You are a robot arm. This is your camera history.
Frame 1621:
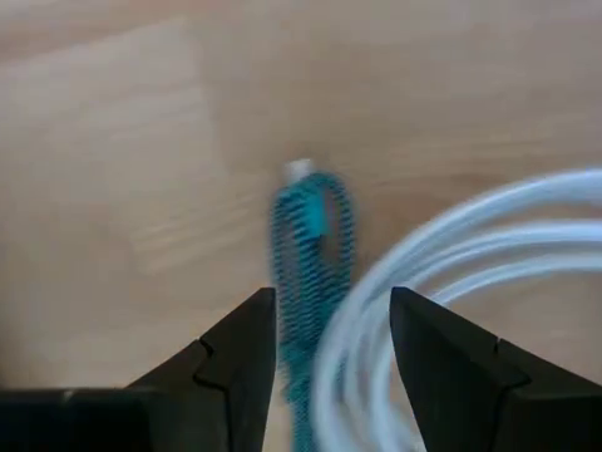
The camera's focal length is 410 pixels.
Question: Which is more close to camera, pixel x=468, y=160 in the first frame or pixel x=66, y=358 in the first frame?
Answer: pixel x=468, y=160 in the first frame

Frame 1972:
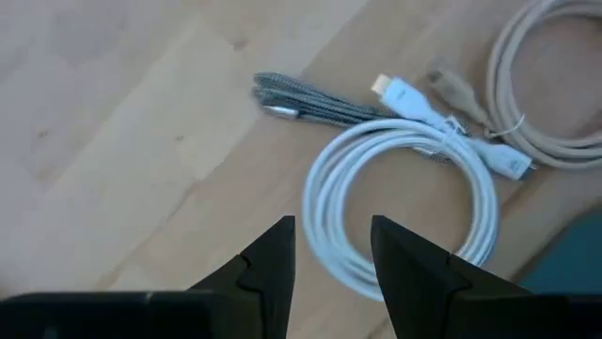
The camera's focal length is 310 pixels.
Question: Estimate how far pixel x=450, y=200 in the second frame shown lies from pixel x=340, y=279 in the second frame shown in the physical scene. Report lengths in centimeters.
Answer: 10.6

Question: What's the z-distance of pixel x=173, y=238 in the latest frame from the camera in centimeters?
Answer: 25.7

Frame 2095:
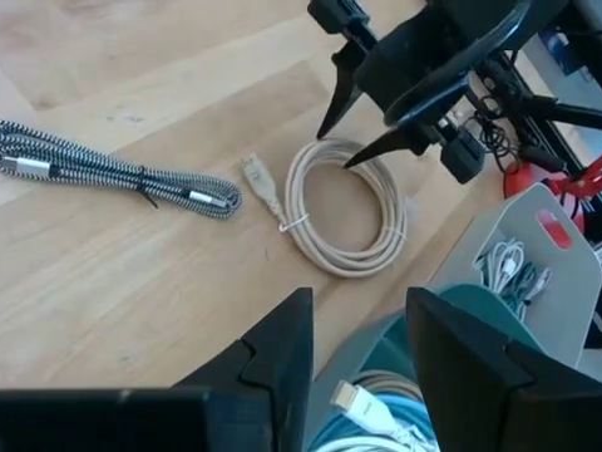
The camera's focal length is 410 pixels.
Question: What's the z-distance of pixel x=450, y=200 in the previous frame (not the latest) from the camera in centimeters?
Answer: 23.8

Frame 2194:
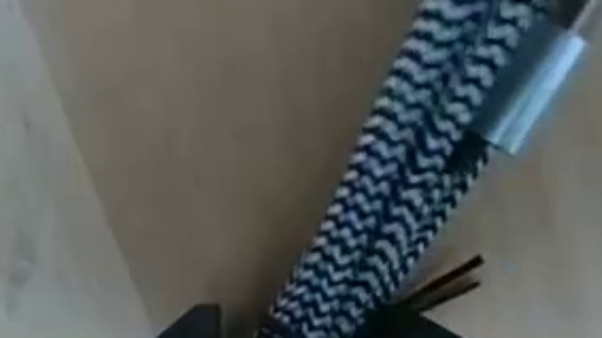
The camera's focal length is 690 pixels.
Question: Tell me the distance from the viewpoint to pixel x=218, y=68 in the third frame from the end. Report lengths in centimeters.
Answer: 24.3

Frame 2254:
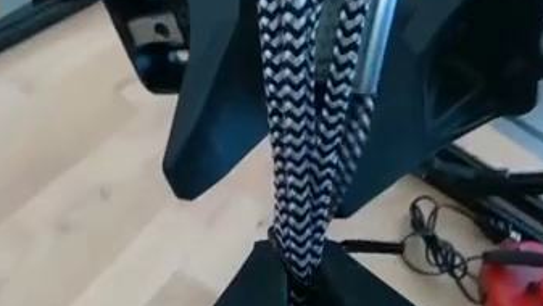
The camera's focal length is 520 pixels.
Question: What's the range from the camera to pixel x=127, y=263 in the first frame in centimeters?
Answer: 14.1

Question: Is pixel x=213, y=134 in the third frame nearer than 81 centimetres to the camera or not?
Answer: yes

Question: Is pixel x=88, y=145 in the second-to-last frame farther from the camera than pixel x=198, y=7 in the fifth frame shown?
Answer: no

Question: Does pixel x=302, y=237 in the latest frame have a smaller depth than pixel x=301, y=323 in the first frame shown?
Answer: yes

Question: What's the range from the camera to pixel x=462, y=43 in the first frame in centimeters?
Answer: 11.0

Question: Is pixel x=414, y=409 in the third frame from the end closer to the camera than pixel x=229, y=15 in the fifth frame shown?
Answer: no

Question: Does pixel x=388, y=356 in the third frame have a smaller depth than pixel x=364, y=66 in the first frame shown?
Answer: no

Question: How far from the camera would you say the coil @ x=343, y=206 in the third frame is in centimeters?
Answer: 39.6

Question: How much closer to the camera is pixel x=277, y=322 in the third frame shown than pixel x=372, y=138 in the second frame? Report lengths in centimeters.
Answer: 14.8

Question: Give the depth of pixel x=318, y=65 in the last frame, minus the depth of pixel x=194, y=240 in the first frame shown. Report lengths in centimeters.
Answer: -4.4

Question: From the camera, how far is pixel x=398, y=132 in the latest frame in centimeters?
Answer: 11.9

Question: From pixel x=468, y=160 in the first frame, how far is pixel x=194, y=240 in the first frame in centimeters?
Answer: 9.0

